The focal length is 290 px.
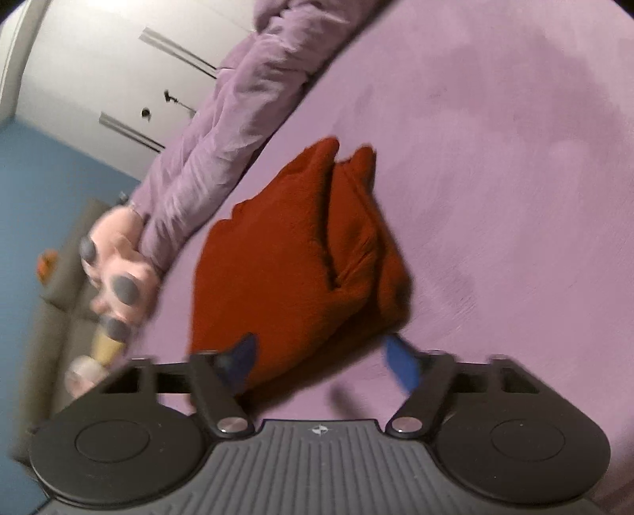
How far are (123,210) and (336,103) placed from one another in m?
0.89

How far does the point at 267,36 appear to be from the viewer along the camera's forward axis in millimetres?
414

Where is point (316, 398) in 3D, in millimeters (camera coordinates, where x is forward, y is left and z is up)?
(173, 3, -82)

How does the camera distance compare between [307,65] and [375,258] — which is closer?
[375,258]

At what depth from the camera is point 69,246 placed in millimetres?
1295

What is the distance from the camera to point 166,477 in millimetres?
37

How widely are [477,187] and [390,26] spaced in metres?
0.37

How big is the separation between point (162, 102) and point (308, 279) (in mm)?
2360

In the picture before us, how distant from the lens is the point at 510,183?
12.8 centimetres

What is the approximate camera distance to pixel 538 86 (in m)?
0.13

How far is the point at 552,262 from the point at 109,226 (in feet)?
3.46

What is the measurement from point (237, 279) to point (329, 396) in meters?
0.11

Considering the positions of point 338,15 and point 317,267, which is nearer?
point 317,267

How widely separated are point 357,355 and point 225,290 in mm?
122

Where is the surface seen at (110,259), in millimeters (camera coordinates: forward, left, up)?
(746, 646, 27)

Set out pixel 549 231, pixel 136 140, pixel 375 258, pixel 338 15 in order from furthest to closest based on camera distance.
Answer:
pixel 136 140
pixel 338 15
pixel 375 258
pixel 549 231

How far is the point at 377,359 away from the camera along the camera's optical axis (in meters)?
0.15

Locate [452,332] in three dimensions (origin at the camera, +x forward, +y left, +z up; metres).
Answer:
(0.126, -0.062, -0.030)

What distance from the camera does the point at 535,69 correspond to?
0.13 metres

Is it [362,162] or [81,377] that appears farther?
[81,377]

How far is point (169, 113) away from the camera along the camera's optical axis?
6.031 feet

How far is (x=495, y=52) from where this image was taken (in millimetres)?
167

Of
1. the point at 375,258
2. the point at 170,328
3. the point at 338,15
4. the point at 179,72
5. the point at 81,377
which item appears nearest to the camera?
the point at 375,258
